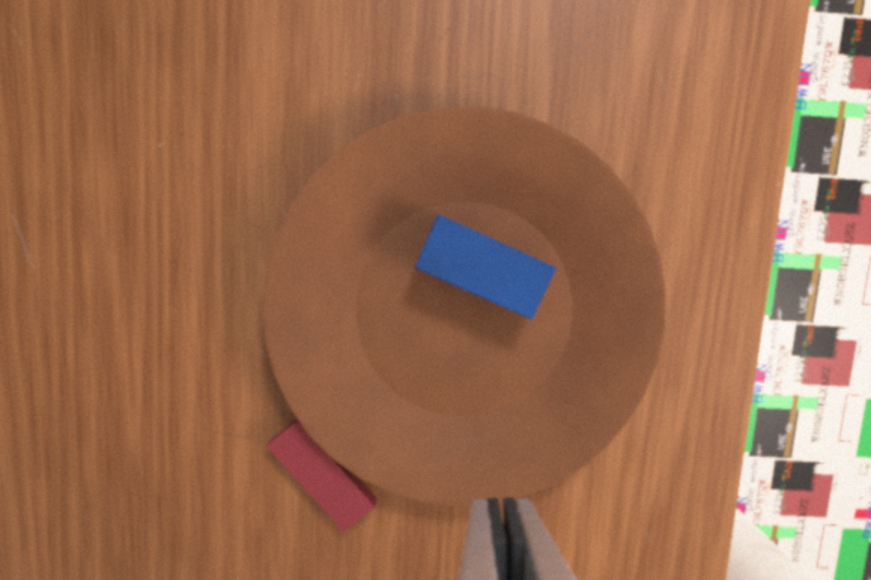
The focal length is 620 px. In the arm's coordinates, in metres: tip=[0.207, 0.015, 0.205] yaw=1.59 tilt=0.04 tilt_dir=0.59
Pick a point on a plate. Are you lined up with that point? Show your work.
Plate: pixel (443, 350)
Where the gripper would land: (458, 331)
Gap right in the picture ≈ -0.008 m
Gap up in the picture ≈ -0.011 m
Picture right, in the arm's axes = (cos(yaw), sin(yaw)) = (cos(1.59), sin(1.59)) = (-0.019, 1.000)
Picture up, in the arm's axes = (-sin(yaw), cos(yaw)) = (-1.000, -0.019)
Move = gap right · picture right + gap up · picture up = -0.008 · (-0.019, 1.000) + (-0.011) · (-1.000, -0.019) = (0.011, -0.008) m
Target = tip + move = (0.207, 0.015) + (0.011, -0.008) = (0.218, 0.007) m
Distance to move = √(0.011² + (-0.008)²) = 0.014 m
Lined up (within 0.02 m)? 0.014 < 0.02, so yes
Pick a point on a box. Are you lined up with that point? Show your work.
Box: pixel (485, 266)
Where the gripper would land: (458, 331)
Gap right in the picture ≈ 0.013 m
Gap up in the picture ≈ 0.038 m
Picture right, in the arm's axes = (cos(yaw), sin(yaw)) = (cos(1.59), sin(1.59)) = (-0.019, 1.000)
Picture up, in the arm's axes = (-sin(yaw), cos(yaw)) = (-1.000, -0.019)
Move = gap right · picture right + gap up · picture up = 0.013 · (-0.019, 1.000) + 0.038 · (-1.000, -0.019) = (-0.038, 0.012) m
Target = tip + move = (0.207, 0.015) + (-0.038, 0.012) = (0.169, 0.027) m
Distance to move = √((-0.038)² + 0.012²) = 0.040 m
Lined up (within 0.02 m)? 0.040 ≥ 0.02, so no
